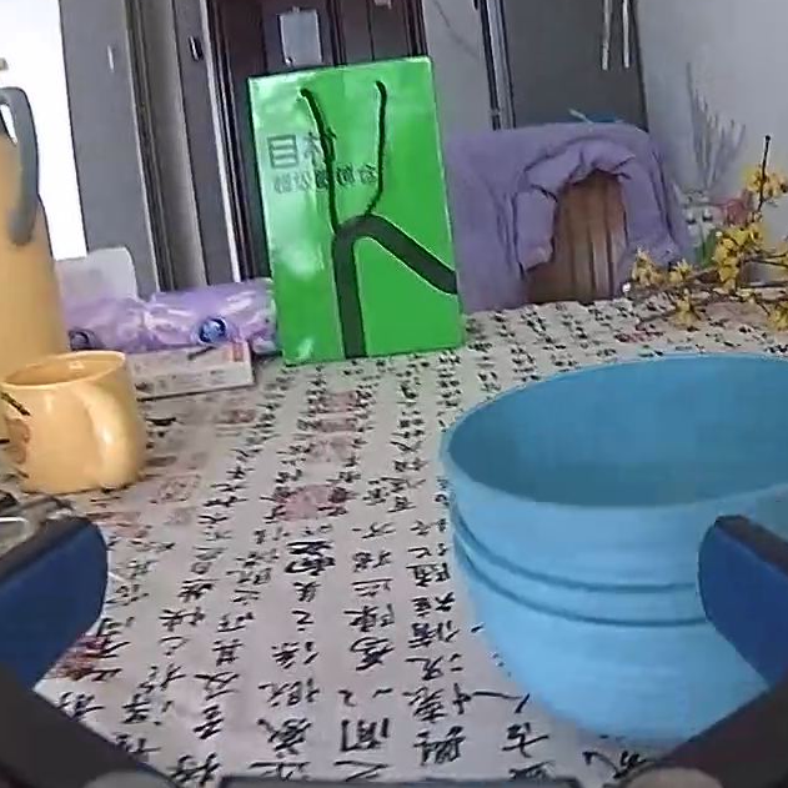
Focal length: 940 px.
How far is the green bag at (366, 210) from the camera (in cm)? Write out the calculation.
Actual size ≈ 16.6 cm
Opposite edges: (264, 223), (447, 200)
Size in the image = √((447 - 264)² + (223 - 200)²) = 184 px
Depth = focal length × actual size / size in the image = 940 × 16.6 / 184 = 84.8 cm
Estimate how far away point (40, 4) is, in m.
2.788
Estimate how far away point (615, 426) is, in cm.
35.6
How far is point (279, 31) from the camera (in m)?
5.008
